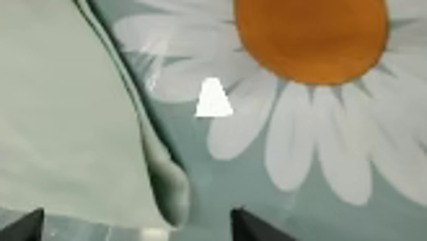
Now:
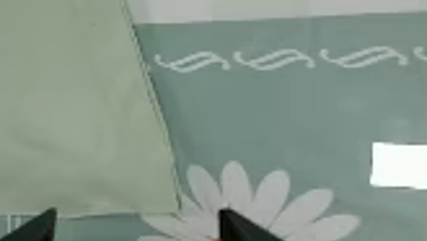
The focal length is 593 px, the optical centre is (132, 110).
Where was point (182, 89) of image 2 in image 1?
out of view
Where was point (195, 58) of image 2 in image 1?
out of view
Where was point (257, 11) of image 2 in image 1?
out of view
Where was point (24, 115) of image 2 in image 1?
out of view
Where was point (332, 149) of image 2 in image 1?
out of view
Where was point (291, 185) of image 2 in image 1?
out of view
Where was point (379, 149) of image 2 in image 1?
out of view
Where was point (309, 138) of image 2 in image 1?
out of view
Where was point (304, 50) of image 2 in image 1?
out of view
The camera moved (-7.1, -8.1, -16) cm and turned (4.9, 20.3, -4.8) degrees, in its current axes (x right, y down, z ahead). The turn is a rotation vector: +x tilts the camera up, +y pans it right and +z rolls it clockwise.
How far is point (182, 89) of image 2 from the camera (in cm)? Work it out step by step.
In image 1: out of view, so can't triangulate
Estimated depth ≈ 27.5 cm
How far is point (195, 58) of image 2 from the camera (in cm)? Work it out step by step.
In image 1: out of view, so can't triangulate
Estimated depth ≈ 26.5 cm
